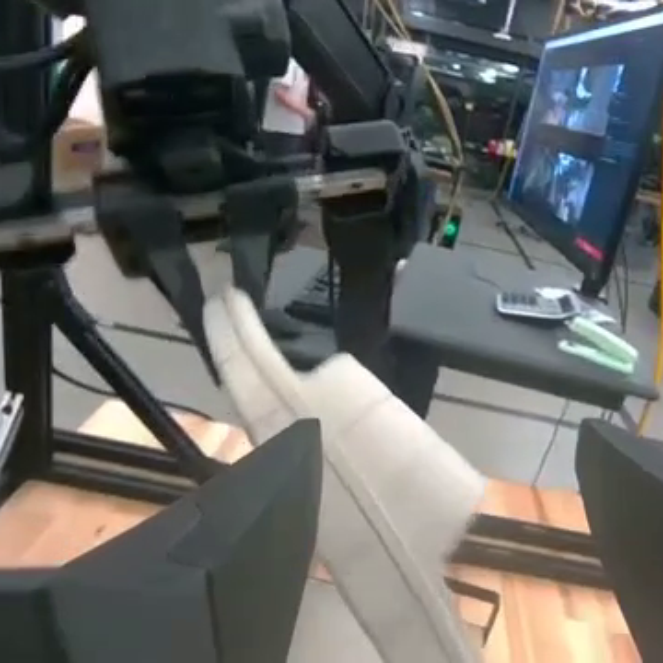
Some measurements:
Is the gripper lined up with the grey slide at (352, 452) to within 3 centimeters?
No.

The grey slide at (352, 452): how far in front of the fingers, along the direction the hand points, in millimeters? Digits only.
77

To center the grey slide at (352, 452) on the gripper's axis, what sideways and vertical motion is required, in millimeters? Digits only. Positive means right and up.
(-28, -50)

